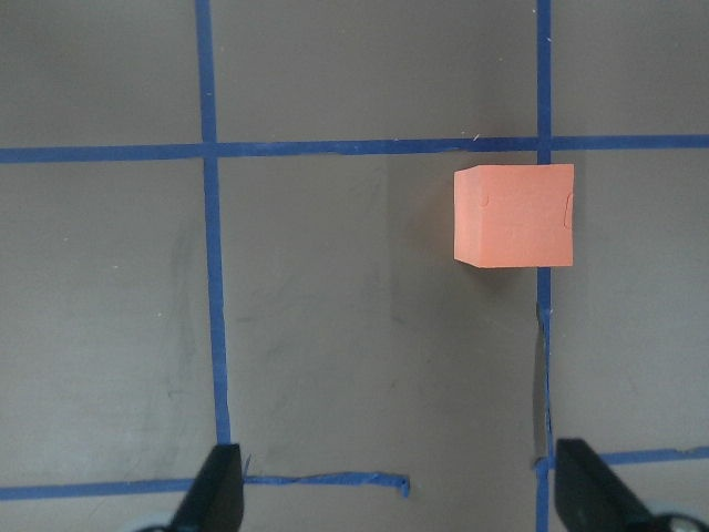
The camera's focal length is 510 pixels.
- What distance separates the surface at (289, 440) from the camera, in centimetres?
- About 37.5 centimetres.
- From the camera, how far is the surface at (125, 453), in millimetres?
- About 369 millimetres.
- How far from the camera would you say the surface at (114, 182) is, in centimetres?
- About 34.8 centimetres.
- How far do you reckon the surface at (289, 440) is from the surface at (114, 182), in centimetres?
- About 21.9 centimetres.
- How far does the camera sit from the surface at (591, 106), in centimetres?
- About 36.2 centimetres.
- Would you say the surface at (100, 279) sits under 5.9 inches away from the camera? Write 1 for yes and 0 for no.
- 0
